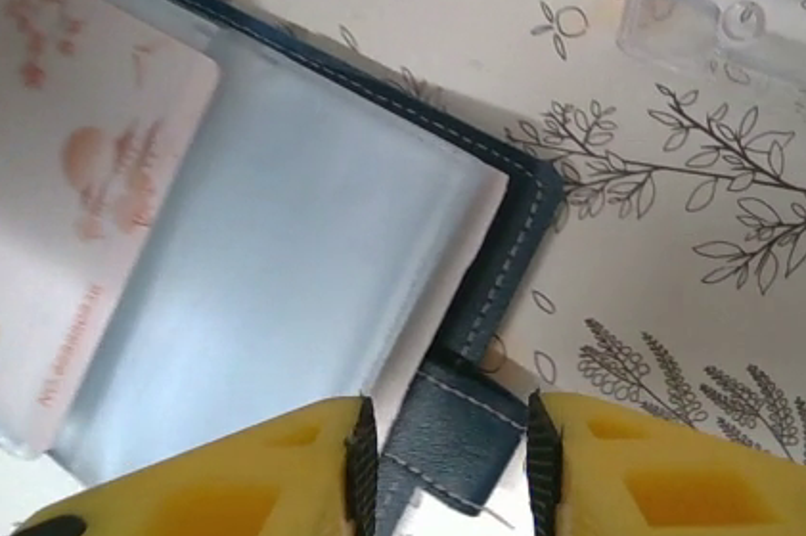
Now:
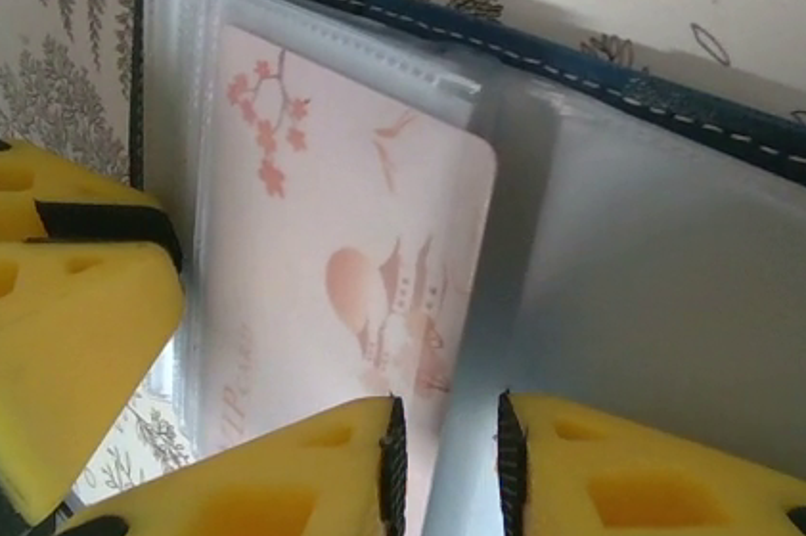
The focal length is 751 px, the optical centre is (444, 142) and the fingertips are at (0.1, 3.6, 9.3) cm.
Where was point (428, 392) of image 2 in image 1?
[133, 228]
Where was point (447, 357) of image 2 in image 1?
[155, 202]
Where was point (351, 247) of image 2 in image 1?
[92, 127]
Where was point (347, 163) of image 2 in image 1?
[105, 67]
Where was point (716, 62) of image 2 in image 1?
[349, 47]
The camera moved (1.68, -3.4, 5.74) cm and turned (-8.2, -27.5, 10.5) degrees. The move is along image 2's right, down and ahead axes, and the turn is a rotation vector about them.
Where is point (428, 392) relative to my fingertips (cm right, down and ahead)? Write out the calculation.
Match in image 1: (133, 228)
Lens distortion: small
With the camera's turn undone = (133, 228) rotated by (8.2, 27.5, -10.5) degrees = (519, 135)
Parallax in y = 135 - 392 = -257 px
Pixels from centre = 135 - 142 = -7 px
Depth = (focal length * move down - pixels from centre * move ahead) / parallax = (751 * (-3.4) - (-7) * 5.74) / (-257) = (-2553.4 - (-40.18)) / (-257) = -2513.22 / (-257) = 9.8 cm
Right of the camera = (x - centre x) * depth / focal length = (428 - 444) * 9.8 / 751 = -0.2 cm
Down from the camera = (y - centre y) * depth / focal length = (392 - 142) * 9.8 / 751 = 3.3 cm
From the fingertips = (right, down, depth) - fingertips = (-0.2, 3.3, 9.8) - (0.1, 3.6, 9.3) = (-0.3, -0.3, 0.5) cm
Between the fingers? maybe
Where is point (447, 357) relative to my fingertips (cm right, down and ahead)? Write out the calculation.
Match in image 1: (155, 202)
Lens distortion: small
With the camera's turn undone = (155, 202) rotated by (8.2, 27.5, -10.5) degrees = (533, 109)
Parallax in y = 109 - 357 = -248 px
Pixels from centre = 109 - 142 = -33 px
Depth = (focal length * move down - pixels from centre * move ahead) / parallax = (751 * (-3.4) - (-33) * 5.74) / (-248) = (-2553.4 - (-189.42)) / (-248) = -2363.98 / (-248) = 9.5 cm
Right of the camera = (x - centre x) * depth / focal length = (447 - 444) * 9.5 / 751 = 0.0 cm
Down from the camera = (y - centre y) * depth / focal length = (357 - 142) * 9.5 / 751 = 2.7 cm
From the fingertips = (right, down, depth) - fingertips = (0.0, 2.7, 9.5) - (0.1, 3.6, 9.3) = (-0.1, -0.9, 0.2) cm
Between the fingers? maybe
